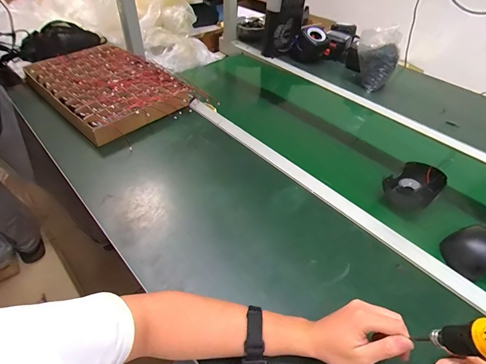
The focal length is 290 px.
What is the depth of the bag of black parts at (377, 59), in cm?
100.6
